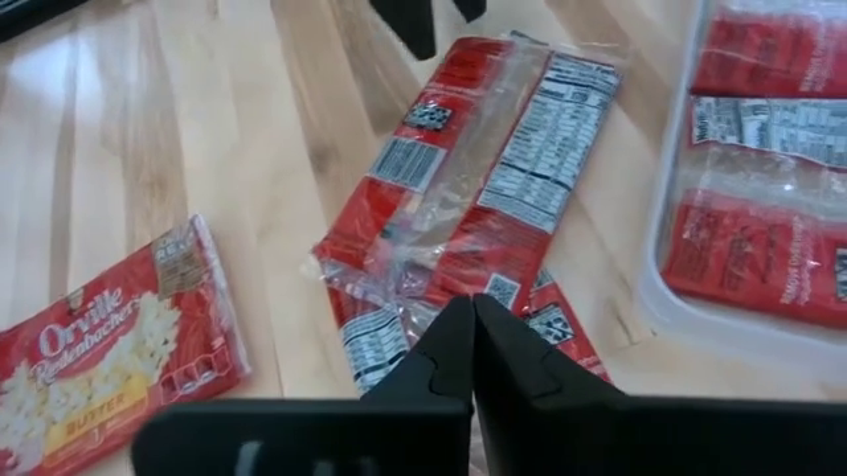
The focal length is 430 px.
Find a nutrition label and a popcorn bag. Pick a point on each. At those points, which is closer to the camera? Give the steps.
Nutrition label: at (536, 171), depth ≈ 20.1 cm
Popcorn bag: at (130, 349), depth ≈ 22.5 cm
Compare the depths: 20.1 < 22.5
Closer: nutrition label
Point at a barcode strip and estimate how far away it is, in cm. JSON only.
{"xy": [410, 159], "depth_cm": 21.7}
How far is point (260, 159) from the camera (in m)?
0.275
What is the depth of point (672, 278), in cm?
18.1
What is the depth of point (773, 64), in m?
0.203
